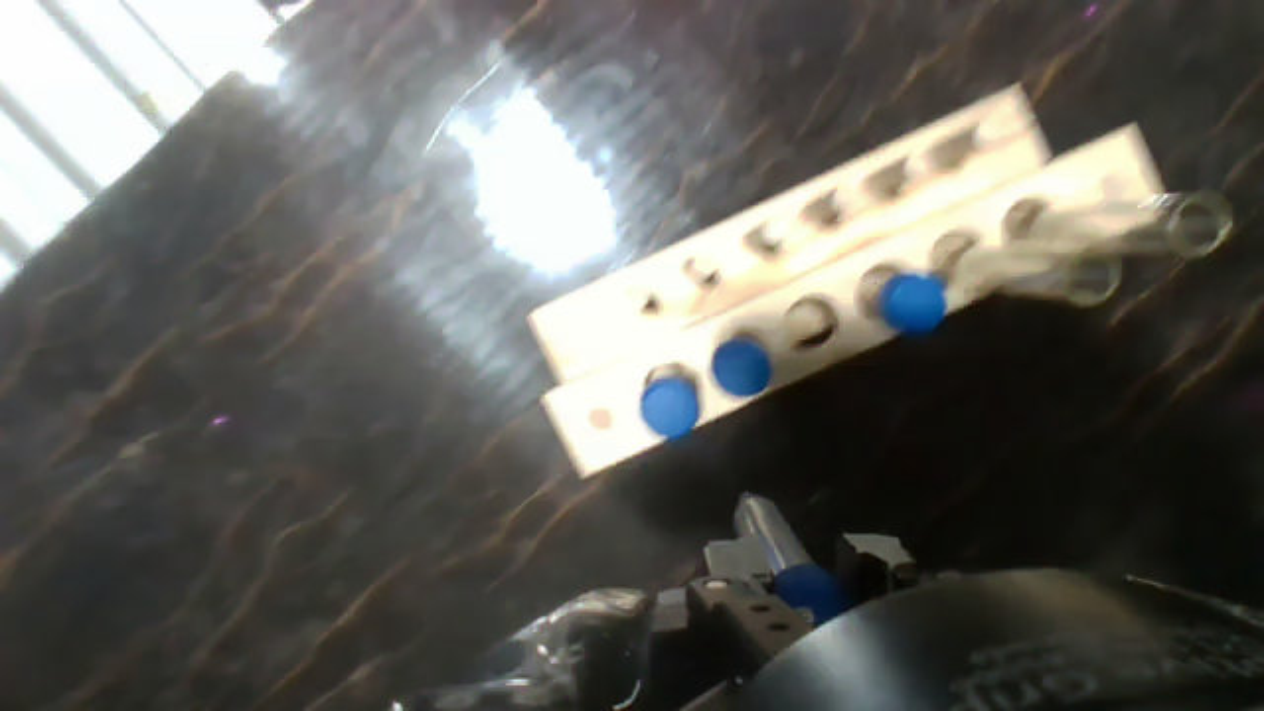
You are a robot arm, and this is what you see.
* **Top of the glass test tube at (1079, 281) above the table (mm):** 168
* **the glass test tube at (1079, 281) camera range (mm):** 251
